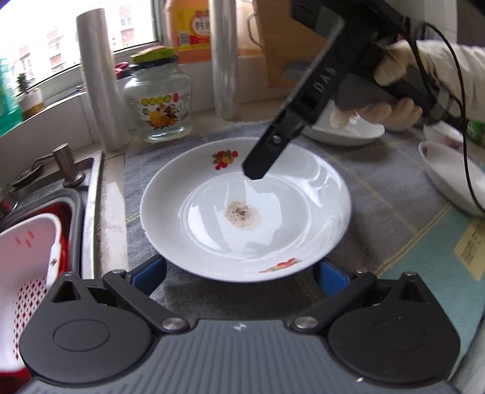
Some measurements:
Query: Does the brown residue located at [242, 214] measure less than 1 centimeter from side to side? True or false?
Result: false
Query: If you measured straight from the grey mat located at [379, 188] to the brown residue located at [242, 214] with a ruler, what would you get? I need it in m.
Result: roughly 0.177 meters
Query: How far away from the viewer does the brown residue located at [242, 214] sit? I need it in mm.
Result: roughly 181 millimeters
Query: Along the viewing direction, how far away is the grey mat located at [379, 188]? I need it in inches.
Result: roughly 9.3 inches
